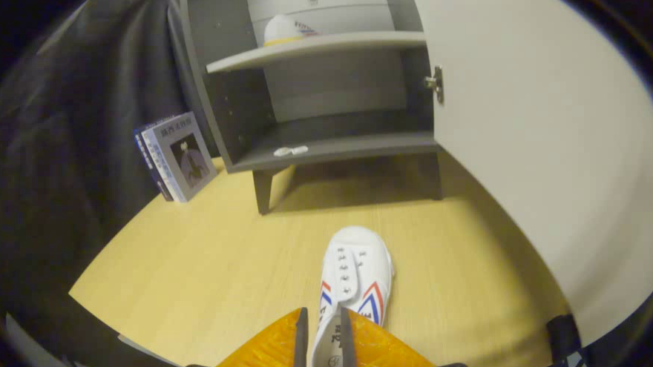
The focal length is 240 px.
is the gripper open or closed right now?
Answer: it's partly open, with a gap between the orange fingers.
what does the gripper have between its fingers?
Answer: a white sneaker
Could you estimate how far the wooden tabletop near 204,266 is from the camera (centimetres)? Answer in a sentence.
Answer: The camera sees the wooden tabletop near 204,266 at a depth of 34.4cm.
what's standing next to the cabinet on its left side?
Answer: some upright books or book-like boxes
